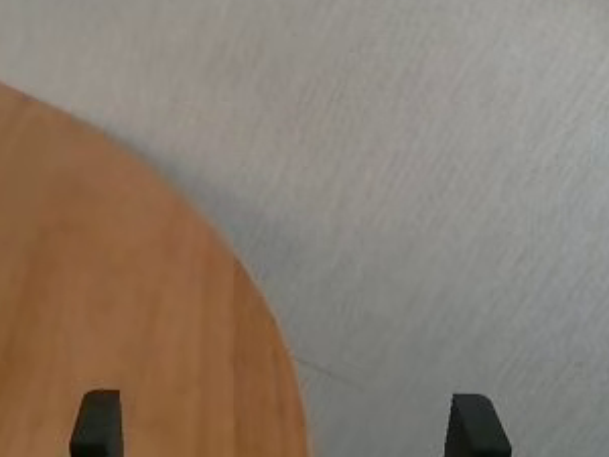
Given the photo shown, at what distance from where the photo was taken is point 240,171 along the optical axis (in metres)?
0.570

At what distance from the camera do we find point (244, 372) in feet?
1.322

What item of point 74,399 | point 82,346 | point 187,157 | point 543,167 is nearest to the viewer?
point 74,399

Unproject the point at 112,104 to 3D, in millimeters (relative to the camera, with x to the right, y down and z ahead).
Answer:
(-138, -89, 566)

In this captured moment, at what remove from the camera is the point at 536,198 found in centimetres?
53.9

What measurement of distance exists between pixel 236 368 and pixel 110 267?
9.3 cm

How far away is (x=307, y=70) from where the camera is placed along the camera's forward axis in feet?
1.742

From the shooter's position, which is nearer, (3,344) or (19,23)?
(3,344)

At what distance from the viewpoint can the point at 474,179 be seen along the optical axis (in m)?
0.542

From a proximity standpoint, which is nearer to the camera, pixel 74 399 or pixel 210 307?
pixel 74 399

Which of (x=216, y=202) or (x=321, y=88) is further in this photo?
(x=216, y=202)

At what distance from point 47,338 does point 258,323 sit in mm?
120

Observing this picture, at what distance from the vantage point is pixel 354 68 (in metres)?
0.525

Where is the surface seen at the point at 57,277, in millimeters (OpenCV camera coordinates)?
(-129, 25, 409)

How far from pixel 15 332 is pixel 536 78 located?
343 mm

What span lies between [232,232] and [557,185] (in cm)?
22.6

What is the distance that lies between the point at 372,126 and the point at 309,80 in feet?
0.171

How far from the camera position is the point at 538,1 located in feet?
1.598

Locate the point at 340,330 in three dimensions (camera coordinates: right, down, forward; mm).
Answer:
(25, 76, 609)

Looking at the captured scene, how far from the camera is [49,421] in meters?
0.327

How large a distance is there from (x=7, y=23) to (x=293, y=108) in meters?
0.216

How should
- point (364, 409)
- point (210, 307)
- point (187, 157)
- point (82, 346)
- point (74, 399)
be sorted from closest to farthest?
point (74, 399) → point (82, 346) → point (210, 307) → point (187, 157) → point (364, 409)

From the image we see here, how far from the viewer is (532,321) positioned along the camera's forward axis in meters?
0.578
